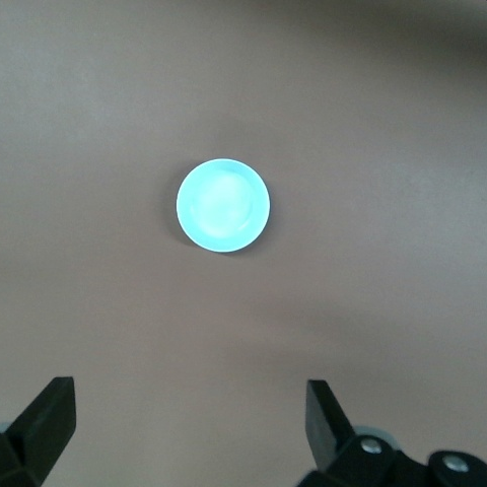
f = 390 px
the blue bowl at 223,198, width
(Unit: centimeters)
around 12.1 centimeters
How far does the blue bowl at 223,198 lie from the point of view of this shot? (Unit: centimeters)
around 54.3 centimeters
